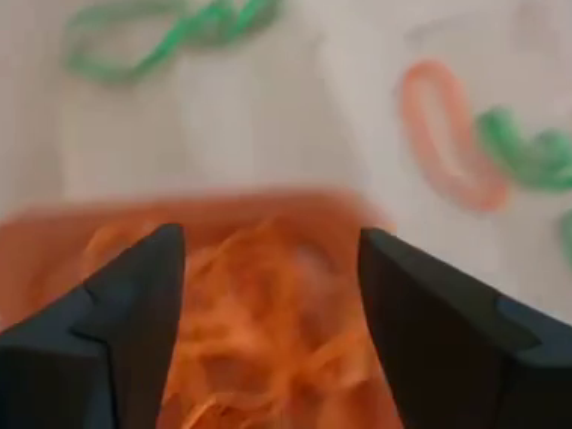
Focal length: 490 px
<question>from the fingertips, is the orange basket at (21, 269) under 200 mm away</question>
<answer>yes</answer>
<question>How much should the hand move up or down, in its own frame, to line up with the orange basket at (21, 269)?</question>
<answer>down 63 mm</answer>
